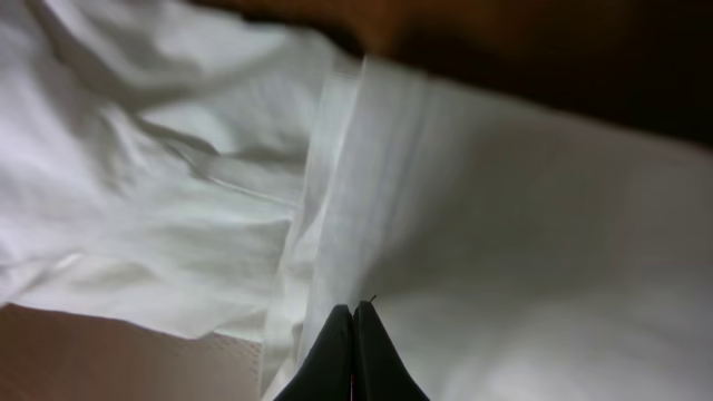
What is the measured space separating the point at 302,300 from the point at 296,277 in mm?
10

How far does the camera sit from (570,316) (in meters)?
0.151

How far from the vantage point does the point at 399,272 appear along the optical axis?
6.11 inches

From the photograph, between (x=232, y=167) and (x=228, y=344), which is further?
(x=228, y=344)

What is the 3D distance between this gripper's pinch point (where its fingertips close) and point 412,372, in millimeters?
85

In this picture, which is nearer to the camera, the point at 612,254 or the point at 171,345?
the point at 612,254

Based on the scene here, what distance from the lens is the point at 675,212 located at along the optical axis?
0.137m

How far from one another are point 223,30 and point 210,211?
0.240 ft

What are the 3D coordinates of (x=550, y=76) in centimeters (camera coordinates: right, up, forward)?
(7.5, 4.6, 13.6)

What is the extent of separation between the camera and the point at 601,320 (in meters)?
0.149

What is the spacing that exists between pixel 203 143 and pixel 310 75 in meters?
0.050

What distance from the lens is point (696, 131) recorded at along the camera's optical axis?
13.1 cm

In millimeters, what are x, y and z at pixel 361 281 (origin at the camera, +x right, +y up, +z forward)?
(4, -35, 154)

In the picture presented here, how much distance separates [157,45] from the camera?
146 mm

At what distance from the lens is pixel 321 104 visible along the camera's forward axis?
14.3 centimetres

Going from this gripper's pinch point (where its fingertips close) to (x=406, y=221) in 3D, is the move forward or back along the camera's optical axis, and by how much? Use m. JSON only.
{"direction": "forward", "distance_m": 0.057}

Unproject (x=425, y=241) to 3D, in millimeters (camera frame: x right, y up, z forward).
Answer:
(30, -18, 153)

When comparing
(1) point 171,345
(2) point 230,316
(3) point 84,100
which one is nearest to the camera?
(3) point 84,100

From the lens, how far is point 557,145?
140mm

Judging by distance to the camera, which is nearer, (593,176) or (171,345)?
(593,176)

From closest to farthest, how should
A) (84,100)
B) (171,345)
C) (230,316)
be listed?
(84,100) < (230,316) < (171,345)

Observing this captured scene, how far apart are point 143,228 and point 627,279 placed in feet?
0.653

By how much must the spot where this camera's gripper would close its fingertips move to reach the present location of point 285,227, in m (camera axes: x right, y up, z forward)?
(-0.027, 0.023, 0.054)

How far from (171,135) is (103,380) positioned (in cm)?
16.1

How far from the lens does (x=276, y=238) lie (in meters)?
0.150

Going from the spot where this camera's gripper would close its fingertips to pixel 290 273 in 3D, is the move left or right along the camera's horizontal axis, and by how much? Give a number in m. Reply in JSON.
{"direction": "left", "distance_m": 0.026}

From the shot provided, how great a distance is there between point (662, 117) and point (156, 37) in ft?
0.650
